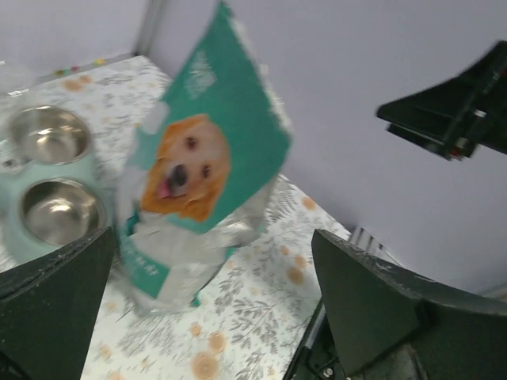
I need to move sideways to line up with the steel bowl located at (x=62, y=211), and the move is twenty-three centimetres left.
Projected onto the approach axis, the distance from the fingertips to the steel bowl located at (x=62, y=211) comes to twenty-three centimetres.
